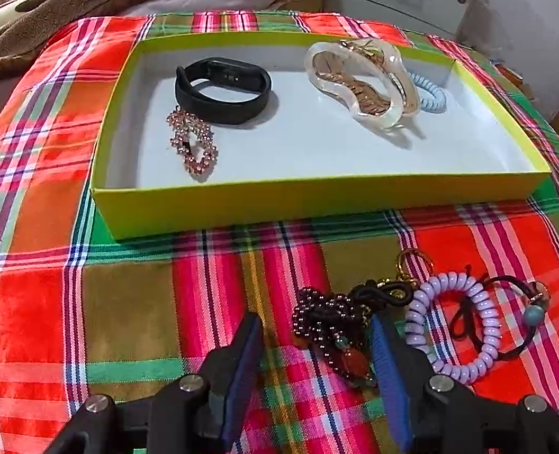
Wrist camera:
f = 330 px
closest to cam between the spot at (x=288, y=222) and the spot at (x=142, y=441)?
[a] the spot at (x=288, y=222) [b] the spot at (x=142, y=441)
[b]
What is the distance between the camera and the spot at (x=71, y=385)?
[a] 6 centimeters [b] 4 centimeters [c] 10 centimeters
[c]
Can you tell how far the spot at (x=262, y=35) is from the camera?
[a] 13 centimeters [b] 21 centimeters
[b]
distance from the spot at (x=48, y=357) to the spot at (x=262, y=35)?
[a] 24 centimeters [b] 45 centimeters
[a]
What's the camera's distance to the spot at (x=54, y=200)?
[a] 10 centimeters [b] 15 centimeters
[b]
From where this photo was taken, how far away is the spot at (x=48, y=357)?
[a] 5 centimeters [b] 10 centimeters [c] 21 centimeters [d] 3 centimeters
[b]
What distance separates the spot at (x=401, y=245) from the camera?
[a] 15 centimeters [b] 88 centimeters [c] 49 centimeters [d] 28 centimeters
[a]
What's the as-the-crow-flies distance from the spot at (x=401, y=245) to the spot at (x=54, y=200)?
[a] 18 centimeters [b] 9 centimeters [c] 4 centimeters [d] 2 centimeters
[a]
